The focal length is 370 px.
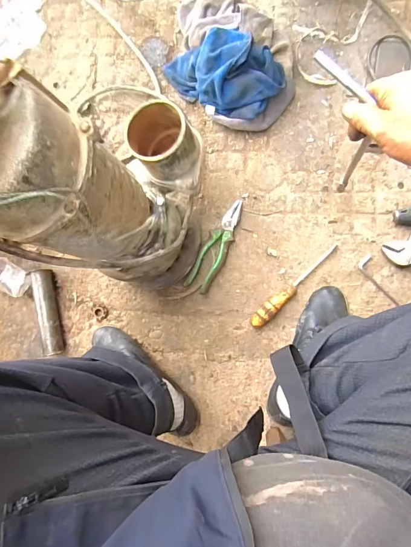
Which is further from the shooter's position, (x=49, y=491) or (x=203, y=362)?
(x=203, y=362)

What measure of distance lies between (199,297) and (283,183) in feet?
0.923

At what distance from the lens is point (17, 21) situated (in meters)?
0.805

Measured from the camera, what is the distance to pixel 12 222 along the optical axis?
0.351 metres

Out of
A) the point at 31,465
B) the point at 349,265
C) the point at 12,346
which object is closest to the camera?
the point at 31,465

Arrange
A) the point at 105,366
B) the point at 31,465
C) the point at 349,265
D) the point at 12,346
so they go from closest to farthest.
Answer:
the point at 31,465
the point at 105,366
the point at 349,265
the point at 12,346

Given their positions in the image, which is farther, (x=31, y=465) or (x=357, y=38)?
(x=357, y=38)

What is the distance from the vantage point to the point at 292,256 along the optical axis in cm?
71.3

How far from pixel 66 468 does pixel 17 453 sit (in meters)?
0.048

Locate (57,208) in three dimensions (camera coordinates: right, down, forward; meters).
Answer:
(-0.148, -0.065, 0.365)

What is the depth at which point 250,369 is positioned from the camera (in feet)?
2.330

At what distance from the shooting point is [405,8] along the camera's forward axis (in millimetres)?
700

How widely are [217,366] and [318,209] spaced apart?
36.5 cm

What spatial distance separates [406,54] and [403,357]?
61.1cm

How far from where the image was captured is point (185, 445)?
2.323 feet

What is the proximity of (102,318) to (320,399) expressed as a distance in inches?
17.78

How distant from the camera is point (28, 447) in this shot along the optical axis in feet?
1.096

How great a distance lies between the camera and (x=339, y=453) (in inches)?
15.23

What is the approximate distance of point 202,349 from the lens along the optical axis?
2.378 ft

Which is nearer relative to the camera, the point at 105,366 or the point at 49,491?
the point at 49,491

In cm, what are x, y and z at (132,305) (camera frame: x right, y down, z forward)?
(-15.2, 6.6, 75.8)

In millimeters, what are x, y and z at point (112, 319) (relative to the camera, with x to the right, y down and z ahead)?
(-193, 95, 759)

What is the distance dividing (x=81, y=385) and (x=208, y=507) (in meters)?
0.257
